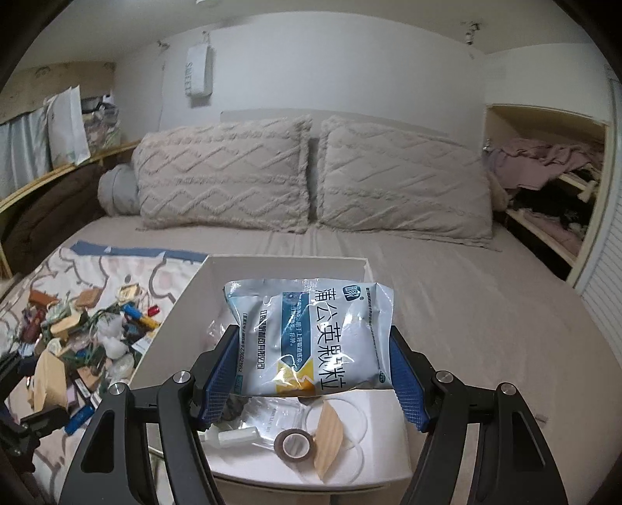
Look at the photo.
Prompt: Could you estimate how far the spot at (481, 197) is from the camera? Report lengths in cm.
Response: It's about 69.7cm away.

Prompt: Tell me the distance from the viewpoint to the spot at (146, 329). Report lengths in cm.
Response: Close to 33.5cm.

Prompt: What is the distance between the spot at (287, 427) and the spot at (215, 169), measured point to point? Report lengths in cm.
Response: 73.0cm or so.

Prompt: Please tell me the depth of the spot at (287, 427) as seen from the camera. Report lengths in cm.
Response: About 24.1cm.

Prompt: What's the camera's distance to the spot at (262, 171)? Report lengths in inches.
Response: It's 27.5in away.

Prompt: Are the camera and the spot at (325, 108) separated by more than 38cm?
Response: yes

